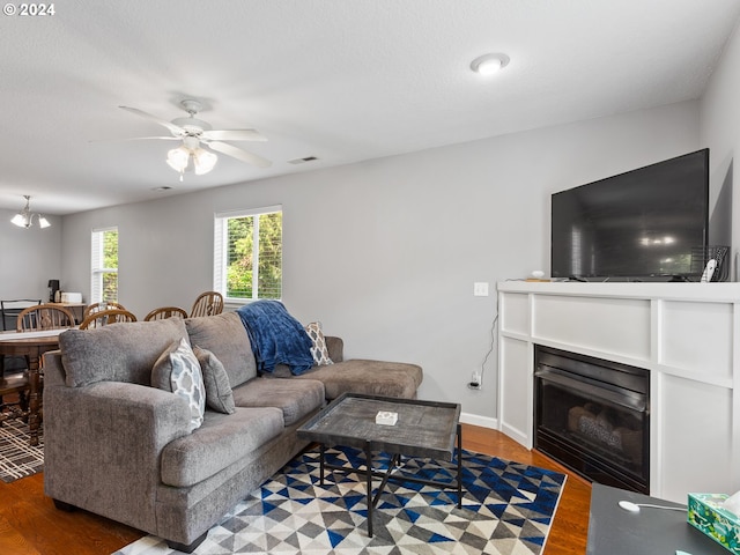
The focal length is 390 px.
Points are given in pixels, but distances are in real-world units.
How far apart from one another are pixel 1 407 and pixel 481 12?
457 centimetres

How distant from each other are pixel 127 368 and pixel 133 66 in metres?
1.65

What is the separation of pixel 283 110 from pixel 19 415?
11.3ft

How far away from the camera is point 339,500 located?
83.6 inches

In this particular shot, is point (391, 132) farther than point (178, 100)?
Yes

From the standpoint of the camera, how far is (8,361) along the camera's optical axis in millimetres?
4105

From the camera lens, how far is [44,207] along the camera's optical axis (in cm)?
644

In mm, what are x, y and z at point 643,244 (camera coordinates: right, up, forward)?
(1570, 189, 2213)

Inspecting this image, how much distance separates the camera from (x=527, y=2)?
1.66 m

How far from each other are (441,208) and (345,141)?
1032 millimetres

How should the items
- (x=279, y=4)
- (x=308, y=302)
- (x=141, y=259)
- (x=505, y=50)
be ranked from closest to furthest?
(x=279, y=4), (x=505, y=50), (x=308, y=302), (x=141, y=259)

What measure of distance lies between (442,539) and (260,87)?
2.67 metres

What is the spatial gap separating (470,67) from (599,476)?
250 centimetres

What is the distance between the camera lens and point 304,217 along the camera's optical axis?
430cm

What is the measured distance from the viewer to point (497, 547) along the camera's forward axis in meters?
1.75

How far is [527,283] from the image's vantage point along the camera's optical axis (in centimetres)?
284

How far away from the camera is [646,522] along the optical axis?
49.9 inches

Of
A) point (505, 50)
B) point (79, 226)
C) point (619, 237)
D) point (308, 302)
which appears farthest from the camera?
point (79, 226)

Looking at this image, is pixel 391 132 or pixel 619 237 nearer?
pixel 619 237

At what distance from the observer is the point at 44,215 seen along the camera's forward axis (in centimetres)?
707

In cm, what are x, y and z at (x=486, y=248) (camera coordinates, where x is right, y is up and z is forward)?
(99, 25, 328)

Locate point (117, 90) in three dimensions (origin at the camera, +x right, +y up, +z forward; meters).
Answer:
(-1.58, 1.17, 2.41)

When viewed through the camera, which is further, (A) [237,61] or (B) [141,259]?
(B) [141,259]
